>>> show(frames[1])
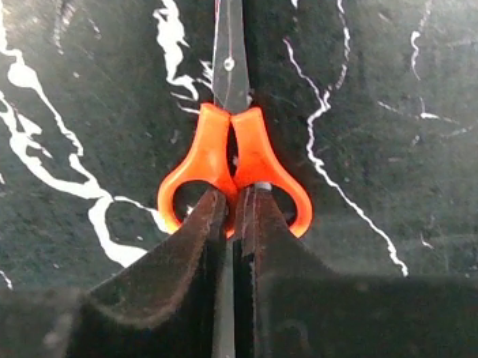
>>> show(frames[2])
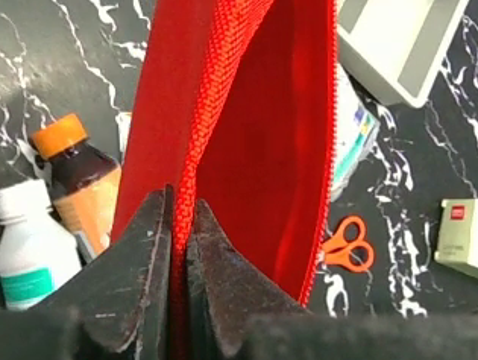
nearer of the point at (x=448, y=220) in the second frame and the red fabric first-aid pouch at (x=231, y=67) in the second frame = the red fabric first-aid pouch at (x=231, y=67) in the second frame
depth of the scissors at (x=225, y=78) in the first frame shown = 127 millimeters
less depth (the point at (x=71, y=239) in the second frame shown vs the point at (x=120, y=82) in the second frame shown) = the point at (x=71, y=239) in the second frame shown
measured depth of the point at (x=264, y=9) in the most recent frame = 130 millimeters
